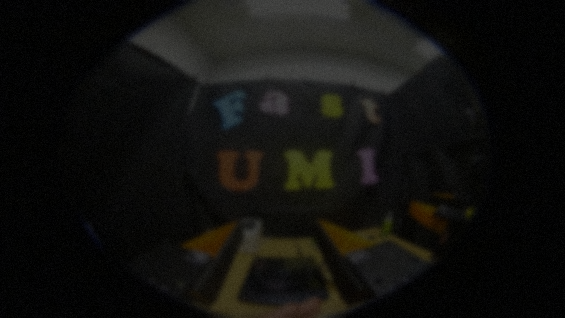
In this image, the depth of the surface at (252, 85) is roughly 1.025 m.
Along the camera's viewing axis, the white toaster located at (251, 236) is 0.570 m out.
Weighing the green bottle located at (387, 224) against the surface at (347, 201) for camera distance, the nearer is the green bottle located at (387, 224).
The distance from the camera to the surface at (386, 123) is 0.964 m.
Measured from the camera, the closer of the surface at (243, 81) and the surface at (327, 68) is the surface at (243, 81).
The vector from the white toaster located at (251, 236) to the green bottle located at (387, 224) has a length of 0.755 m.
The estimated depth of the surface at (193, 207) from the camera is 0.879 m.
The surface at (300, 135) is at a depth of 0.979 m.
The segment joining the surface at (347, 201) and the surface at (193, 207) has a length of 1.154 m.
